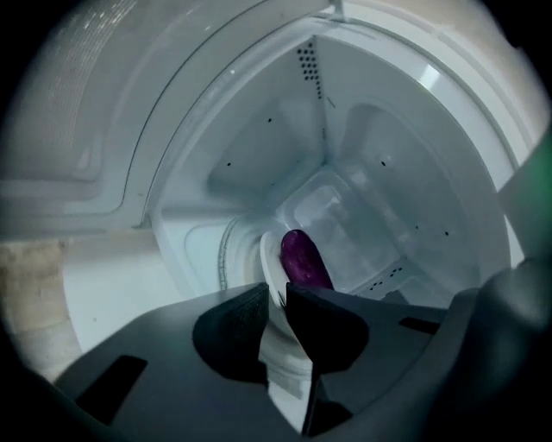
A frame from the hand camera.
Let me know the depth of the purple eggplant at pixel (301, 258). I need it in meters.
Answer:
0.138 meters.
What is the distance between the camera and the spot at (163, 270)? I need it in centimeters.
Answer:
10.0 centimeters.
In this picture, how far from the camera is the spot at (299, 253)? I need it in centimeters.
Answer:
14.1 centimeters.
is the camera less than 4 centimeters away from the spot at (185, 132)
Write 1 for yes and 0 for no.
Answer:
0
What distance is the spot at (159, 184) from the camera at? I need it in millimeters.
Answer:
80 millimeters.
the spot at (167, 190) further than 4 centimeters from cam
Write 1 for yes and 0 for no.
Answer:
1
